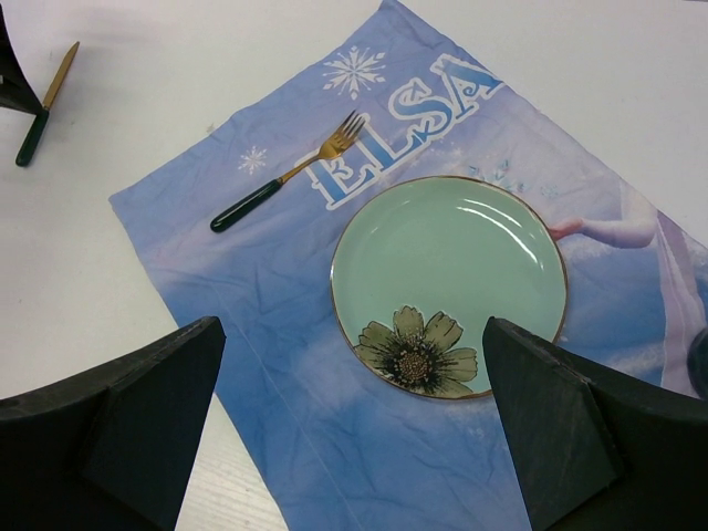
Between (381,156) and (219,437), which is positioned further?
(381,156)

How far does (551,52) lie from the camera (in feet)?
1.48

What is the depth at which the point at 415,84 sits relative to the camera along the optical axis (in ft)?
1.52

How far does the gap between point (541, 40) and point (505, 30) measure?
40mm

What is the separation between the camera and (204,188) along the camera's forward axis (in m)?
0.47

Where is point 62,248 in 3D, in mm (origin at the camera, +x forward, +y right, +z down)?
(471, -314, -17)

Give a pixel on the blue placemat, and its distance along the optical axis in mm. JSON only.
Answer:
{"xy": [278, 366], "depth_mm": 385}

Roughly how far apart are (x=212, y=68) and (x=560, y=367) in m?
0.55

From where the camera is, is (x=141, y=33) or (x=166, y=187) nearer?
(x=166, y=187)

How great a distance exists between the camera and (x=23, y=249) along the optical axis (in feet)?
1.57

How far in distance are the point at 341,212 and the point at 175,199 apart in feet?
0.60

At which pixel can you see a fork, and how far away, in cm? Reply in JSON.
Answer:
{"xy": [290, 170], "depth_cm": 45.2}

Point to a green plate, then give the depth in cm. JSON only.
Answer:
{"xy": [443, 249], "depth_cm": 39.5}

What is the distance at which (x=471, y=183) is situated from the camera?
15.64 inches

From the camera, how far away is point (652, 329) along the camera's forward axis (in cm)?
34.5

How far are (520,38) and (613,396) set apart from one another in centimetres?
48.9

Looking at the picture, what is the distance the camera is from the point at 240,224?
441 millimetres

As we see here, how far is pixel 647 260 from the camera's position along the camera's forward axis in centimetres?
36.4

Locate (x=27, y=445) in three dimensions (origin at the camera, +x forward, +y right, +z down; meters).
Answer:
(0.062, -0.047, 0.026)

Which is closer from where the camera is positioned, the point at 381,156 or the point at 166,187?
the point at 381,156
